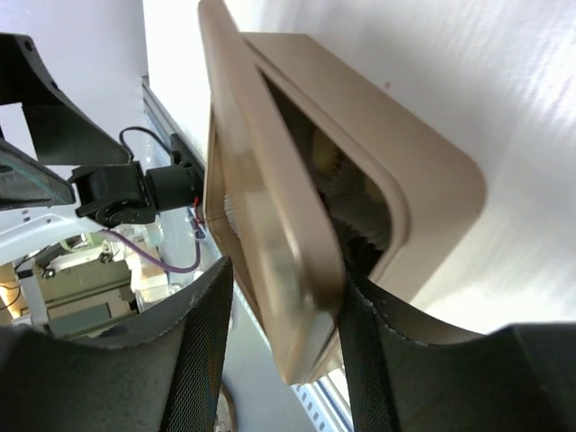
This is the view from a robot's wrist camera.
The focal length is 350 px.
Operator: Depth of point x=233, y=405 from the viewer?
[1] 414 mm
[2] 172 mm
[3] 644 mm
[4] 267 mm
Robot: 3
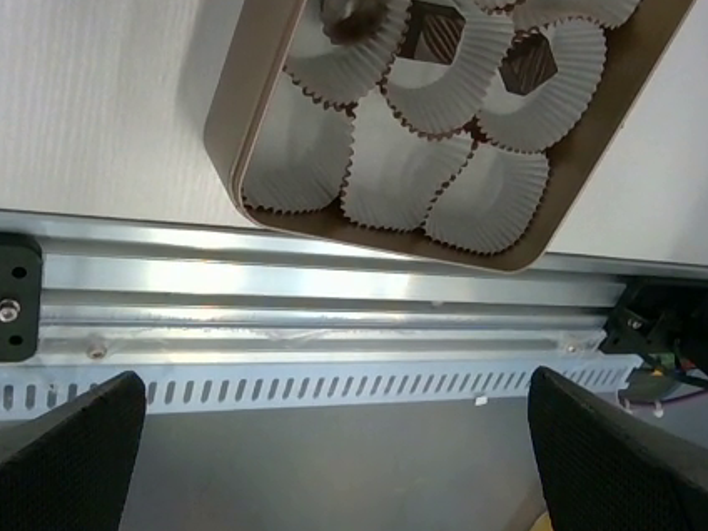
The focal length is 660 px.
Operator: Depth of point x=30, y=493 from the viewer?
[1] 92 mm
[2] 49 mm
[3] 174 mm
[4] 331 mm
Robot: 1
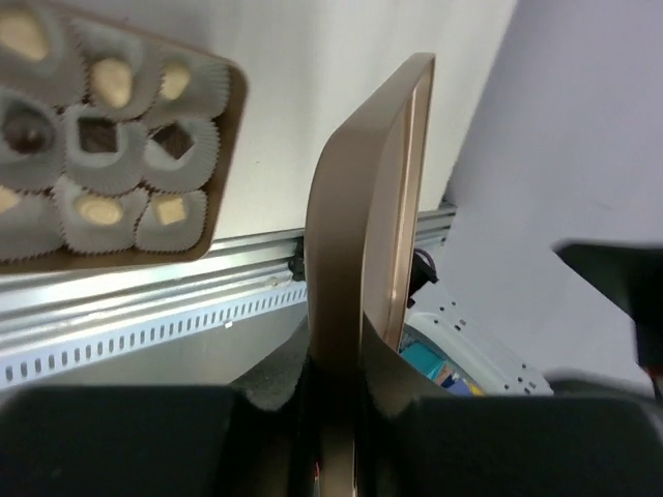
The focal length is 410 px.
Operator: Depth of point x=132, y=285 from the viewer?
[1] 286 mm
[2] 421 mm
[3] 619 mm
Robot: 2
